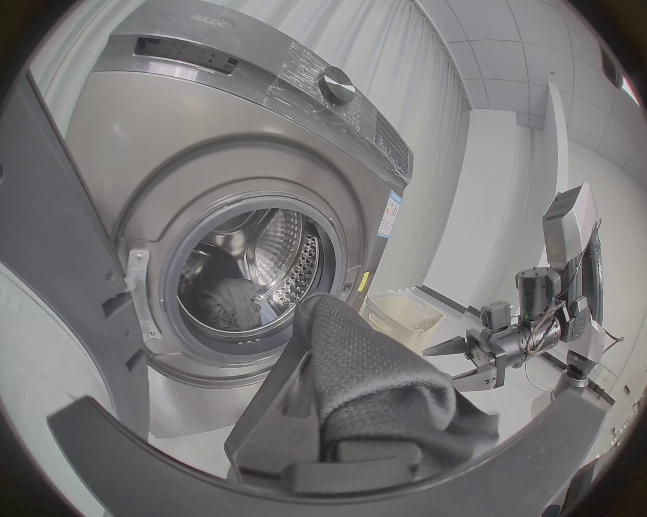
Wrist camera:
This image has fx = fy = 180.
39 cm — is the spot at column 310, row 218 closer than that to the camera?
yes
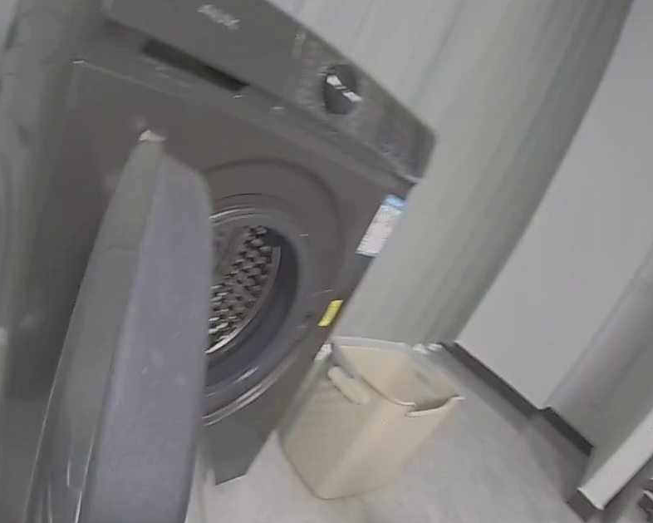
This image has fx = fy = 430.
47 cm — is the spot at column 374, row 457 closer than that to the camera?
no
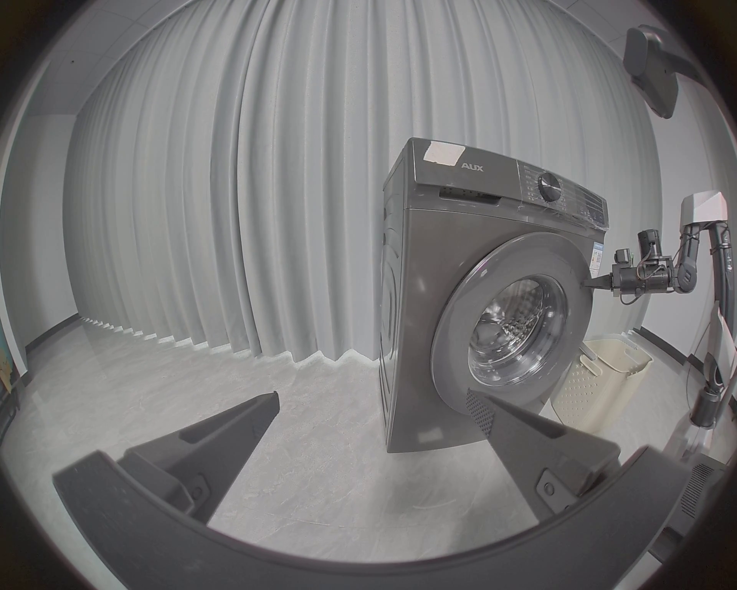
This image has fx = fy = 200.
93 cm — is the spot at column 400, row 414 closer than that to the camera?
yes
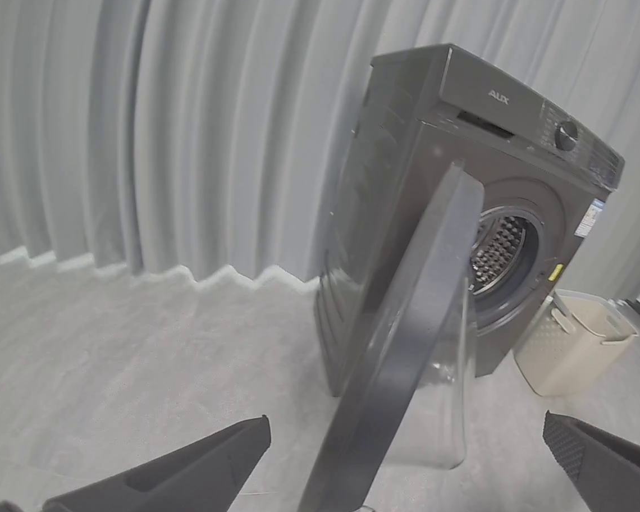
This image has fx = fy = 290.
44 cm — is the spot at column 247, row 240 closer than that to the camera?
no
